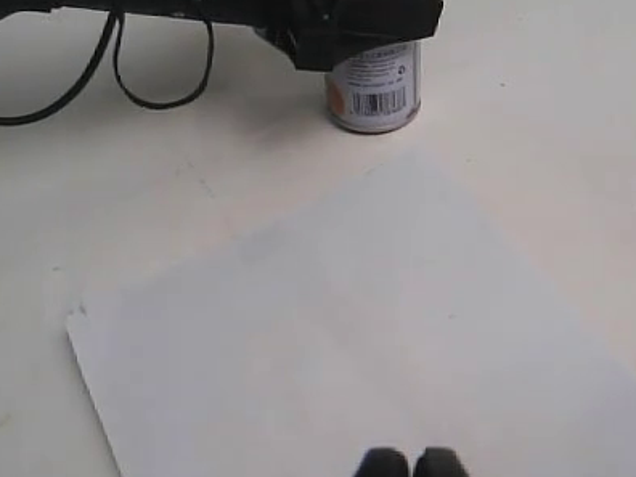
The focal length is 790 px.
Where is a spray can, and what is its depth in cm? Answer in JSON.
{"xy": [373, 92], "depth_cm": 45.9}
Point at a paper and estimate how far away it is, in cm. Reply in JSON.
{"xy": [376, 318], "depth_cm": 39.7}
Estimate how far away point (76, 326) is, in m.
0.412
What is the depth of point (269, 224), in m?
0.448
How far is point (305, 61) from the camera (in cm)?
42.9
